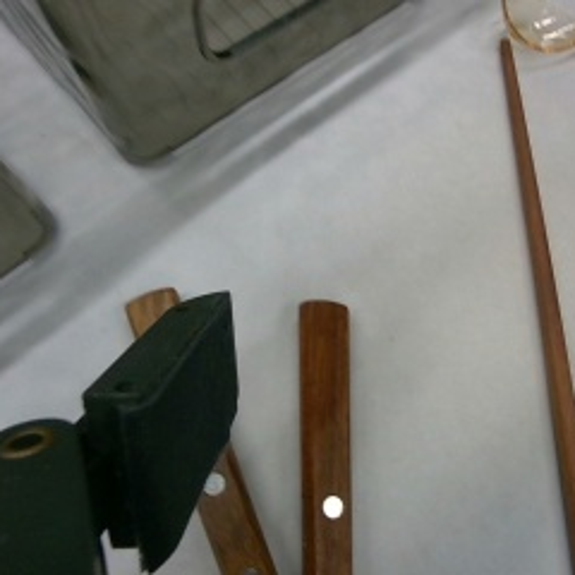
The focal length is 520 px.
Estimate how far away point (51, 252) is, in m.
0.167
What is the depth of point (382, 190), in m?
0.191
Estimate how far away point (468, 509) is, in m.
0.162
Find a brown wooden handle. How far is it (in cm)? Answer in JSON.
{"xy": [322, 315], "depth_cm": 16.2}
